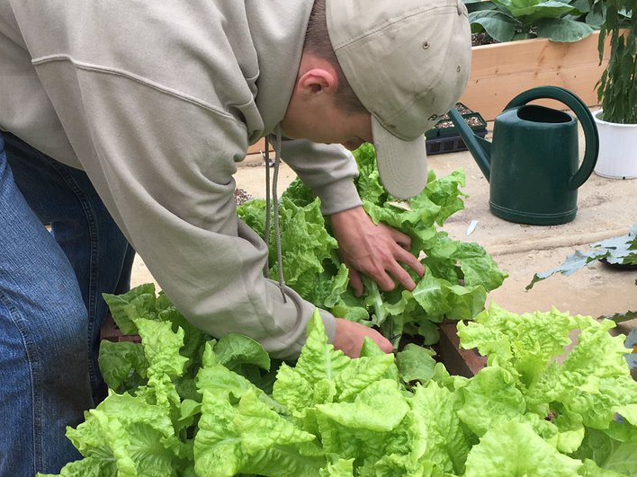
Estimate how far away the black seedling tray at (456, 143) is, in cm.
449.2
